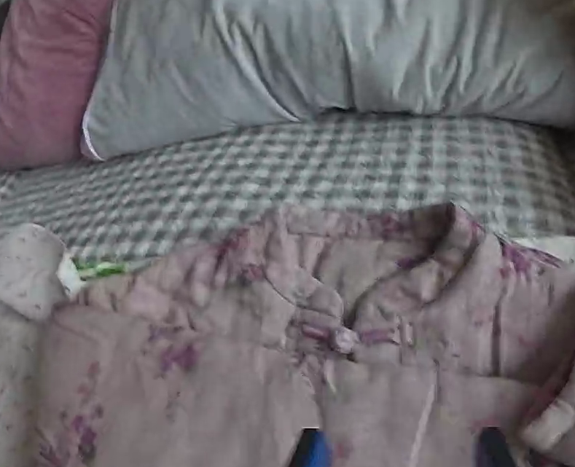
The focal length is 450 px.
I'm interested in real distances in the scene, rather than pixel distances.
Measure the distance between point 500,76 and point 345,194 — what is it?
0.864ft

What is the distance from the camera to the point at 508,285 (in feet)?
0.943

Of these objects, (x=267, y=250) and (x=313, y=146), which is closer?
(x=267, y=250)

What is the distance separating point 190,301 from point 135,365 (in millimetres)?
93

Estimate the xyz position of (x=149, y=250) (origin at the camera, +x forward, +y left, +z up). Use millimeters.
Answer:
(476, 151, -13)

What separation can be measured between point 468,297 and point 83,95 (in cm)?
81.8

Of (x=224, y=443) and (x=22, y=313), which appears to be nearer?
(x=224, y=443)

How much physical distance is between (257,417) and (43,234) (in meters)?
0.441

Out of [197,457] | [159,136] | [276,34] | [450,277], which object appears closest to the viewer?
[197,457]

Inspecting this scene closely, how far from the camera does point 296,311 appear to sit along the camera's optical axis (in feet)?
1.094

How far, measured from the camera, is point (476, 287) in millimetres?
297

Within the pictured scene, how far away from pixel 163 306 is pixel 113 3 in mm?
657

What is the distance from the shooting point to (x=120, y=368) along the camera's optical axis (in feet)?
0.912

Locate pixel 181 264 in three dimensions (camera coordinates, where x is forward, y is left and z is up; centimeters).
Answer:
(38.3, 9.2, -2.3)

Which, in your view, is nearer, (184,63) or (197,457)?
(197,457)

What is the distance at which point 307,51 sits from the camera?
551mm

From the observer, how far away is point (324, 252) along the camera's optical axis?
362 mm

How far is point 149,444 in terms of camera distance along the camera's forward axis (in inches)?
9.47

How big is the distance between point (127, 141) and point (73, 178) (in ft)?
0.442

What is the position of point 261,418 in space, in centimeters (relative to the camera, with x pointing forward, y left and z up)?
(23.9, 1.8, -10.3)

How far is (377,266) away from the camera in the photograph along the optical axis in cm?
34.4

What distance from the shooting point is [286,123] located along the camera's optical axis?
64.5 cm

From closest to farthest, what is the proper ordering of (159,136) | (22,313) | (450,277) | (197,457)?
1. (197,457)
2. (450,277)
3. (22,313)
4. (159,136)
